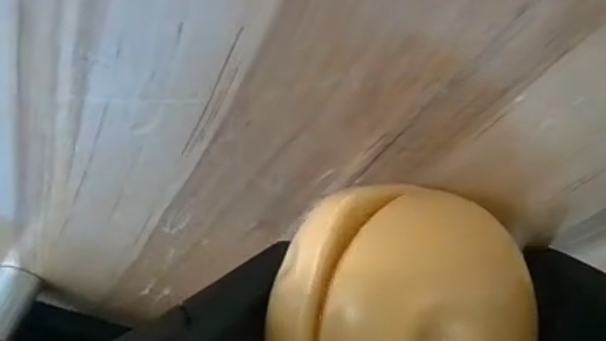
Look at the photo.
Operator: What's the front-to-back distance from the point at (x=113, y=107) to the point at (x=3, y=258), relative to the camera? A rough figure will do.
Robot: ~2 inches.
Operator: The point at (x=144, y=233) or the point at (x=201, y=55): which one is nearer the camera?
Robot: The point at (x=201, y=55).
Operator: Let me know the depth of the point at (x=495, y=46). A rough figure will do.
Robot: ~3 inches.
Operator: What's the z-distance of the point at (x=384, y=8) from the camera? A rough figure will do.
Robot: ~3 inches.
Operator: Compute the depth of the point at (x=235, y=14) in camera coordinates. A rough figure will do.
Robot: ~3 inches.
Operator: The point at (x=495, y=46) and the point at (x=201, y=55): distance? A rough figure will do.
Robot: ~2 inches.
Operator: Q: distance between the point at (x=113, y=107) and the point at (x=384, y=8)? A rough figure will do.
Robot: ~2 inches.
